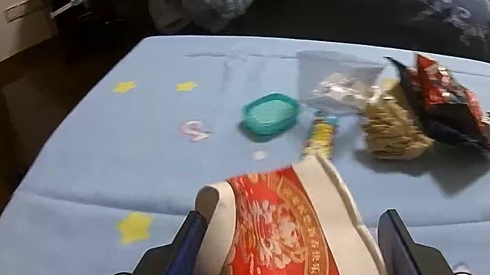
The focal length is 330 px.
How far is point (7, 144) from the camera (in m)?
1.019
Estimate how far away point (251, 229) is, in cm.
9.9
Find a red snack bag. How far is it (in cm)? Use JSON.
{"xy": [288, 260], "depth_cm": 9.4}
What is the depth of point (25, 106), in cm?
125.4
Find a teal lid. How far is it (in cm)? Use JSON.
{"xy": [273, 113], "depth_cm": 30.9}
